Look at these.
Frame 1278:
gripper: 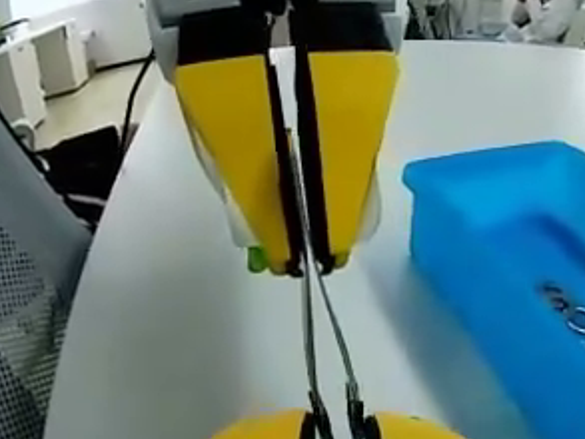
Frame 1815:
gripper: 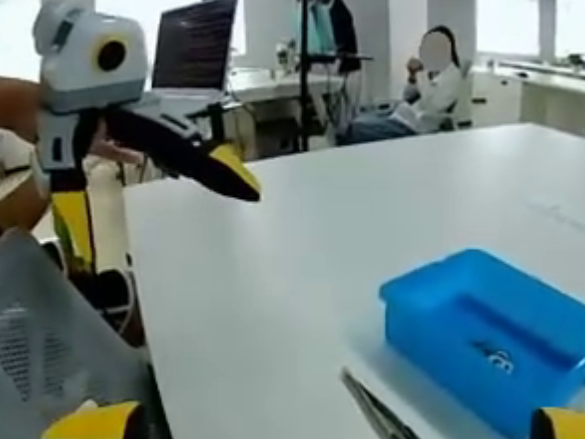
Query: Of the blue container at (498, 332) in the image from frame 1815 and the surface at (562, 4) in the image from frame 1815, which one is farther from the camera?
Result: The surface at (562, 4) in the image from frame 1815
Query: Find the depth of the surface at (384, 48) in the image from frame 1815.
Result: 433.4 cm
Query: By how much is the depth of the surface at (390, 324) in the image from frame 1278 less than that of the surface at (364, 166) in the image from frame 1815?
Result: 60.4 cm
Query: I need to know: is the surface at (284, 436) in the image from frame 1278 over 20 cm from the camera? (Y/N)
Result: N
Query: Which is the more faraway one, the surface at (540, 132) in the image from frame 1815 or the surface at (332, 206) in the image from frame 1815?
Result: The surface at (540, 132) in the image from frame 1815
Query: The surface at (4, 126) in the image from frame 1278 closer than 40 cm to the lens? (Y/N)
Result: Y
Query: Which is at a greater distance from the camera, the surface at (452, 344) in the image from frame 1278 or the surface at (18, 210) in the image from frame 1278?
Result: The surface at (18, 210) in the image from frame 1278
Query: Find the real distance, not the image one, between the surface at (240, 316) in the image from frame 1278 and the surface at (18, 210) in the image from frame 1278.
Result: 16.0 cm
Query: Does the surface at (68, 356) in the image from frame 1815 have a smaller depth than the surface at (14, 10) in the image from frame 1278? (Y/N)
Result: Y
